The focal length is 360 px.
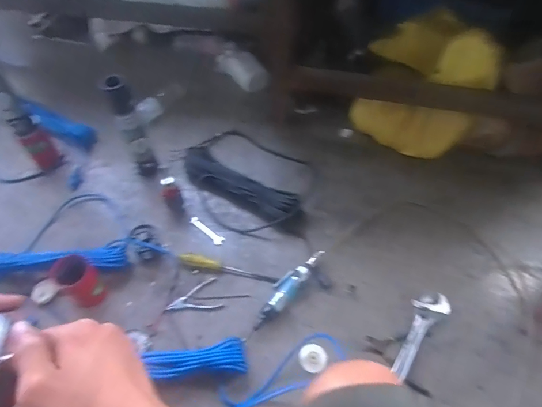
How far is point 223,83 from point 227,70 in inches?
2.59

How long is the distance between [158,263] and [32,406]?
2.345ft

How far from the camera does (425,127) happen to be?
106.4 cm

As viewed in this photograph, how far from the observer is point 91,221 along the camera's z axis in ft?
3.29

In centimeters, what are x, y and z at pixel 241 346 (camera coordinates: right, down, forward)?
(-6.6, 31.0, 79.0)

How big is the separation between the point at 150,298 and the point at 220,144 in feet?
1.70

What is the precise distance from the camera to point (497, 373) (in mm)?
782

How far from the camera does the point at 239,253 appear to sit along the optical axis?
947mm

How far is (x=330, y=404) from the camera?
0.30m

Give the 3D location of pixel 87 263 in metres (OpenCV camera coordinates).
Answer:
(-0.409, 0.133, 0.798)

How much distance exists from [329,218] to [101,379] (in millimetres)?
791

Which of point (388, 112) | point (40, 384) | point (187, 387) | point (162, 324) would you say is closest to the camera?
point (40, 384)

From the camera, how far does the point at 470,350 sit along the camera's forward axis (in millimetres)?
805

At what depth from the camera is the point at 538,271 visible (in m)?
0.93

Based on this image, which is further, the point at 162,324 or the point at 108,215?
the point at 108,215

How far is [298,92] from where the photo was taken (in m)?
1.21

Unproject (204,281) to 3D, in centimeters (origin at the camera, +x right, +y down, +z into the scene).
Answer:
(-16.5, 19.2, 89.7)

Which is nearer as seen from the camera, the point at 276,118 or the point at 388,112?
the point at 388,112

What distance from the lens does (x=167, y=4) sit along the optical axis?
144.1 centimetres

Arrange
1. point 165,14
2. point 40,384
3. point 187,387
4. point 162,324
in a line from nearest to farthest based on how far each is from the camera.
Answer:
point 40,384, point 187,387, point 162,324, point 165,14

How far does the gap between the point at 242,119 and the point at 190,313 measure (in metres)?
0.69

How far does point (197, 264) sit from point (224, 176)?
0.850 ft

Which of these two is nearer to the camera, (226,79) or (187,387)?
(187,387)
